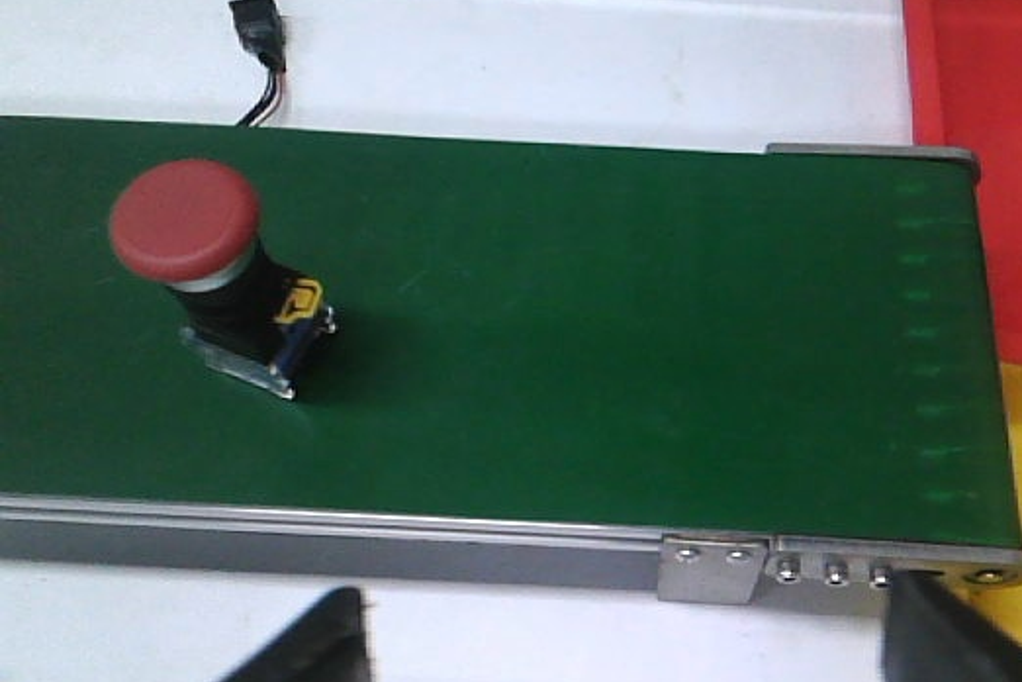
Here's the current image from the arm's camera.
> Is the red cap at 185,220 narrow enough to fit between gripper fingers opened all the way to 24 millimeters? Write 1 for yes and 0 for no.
0
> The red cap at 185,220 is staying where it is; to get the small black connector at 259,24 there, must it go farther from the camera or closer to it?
Closer.
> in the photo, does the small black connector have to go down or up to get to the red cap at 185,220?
Down.
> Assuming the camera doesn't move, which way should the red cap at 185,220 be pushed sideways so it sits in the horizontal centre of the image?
Right.
